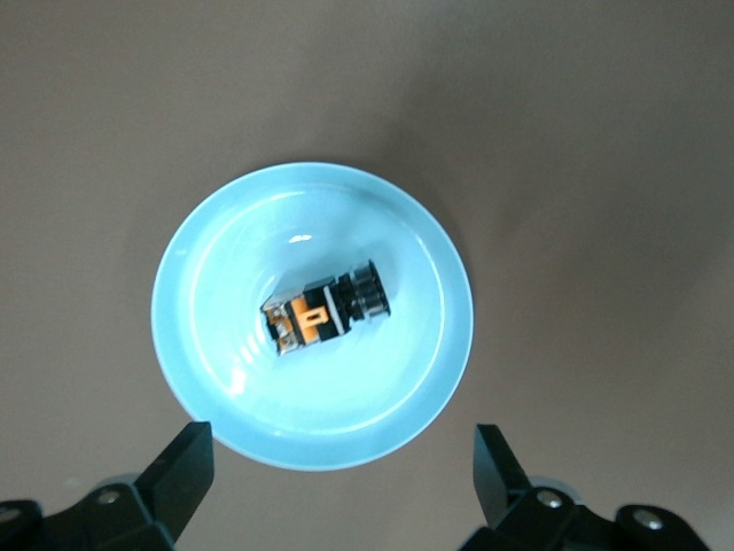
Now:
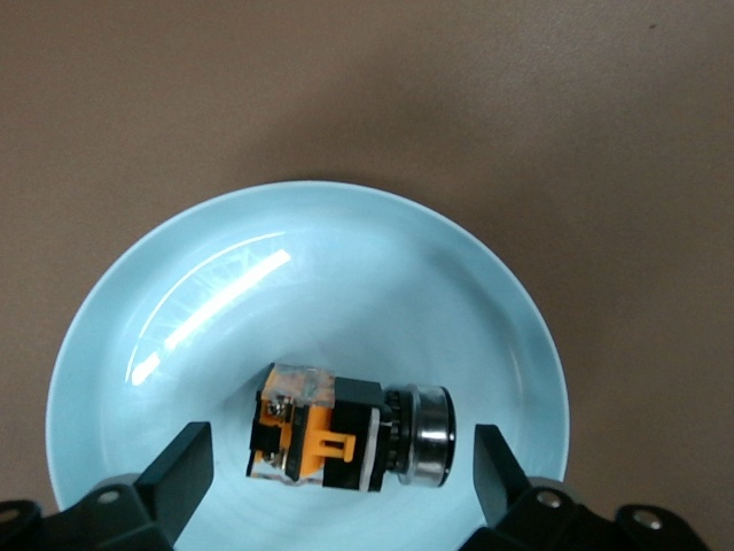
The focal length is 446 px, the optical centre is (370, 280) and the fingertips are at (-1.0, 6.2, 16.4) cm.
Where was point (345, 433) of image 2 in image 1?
[317, 307]
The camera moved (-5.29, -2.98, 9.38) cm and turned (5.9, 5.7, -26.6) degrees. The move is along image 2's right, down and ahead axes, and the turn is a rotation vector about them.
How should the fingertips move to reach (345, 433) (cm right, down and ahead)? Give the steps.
Match in image 1: (317, 307)
Lens distortion: small
With the camera's turn undone = (317, 307) rotated by (-5.9, -5.7, 26.6) degrees = (255, 315)
Shift in y = 315 - 433 = -118 px
Pixels from centre = 315 - 280 = 35 px
Depth = (focal length · move down - pixels from centre · move ahead) / shift = (446 · (-2.98) - 35 · 9.38) / (-118) = (-1329.08 - 328.3) / (-118) = -1657.38 / (-118) = 14.0 cm
Right of the camera = (x - centre x) · depth / focal length = (345 - 370) · 14.0 / 446 = -0.8 cm
Down from the camera = (y - centre y) · depth / focal length = (433 - 280) · 14.0 / 446 = 4.8 cm
From the fingertips = (right, down, depth) - fingertips = (-0.8, 4.8, 14.0) - (-1.0, 6.2, 16.4) = (0.2, -1.4, -2.4) cm
Would the fingertips close on that exact spot? maybe
